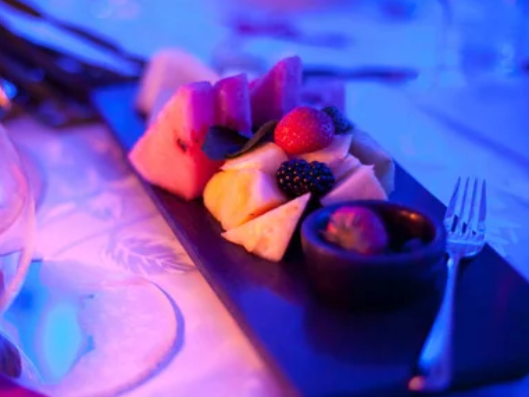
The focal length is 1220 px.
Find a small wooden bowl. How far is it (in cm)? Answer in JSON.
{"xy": [375, 268], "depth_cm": 55.7}
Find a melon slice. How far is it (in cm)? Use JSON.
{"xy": [179, 143], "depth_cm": 71.2}
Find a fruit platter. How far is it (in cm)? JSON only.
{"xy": [303, 214], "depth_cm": 64.6}
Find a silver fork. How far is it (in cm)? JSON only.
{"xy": [456, 250], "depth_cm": 61.5}
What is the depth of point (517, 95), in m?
0.887
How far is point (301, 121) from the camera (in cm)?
67.3
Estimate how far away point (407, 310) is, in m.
0.573
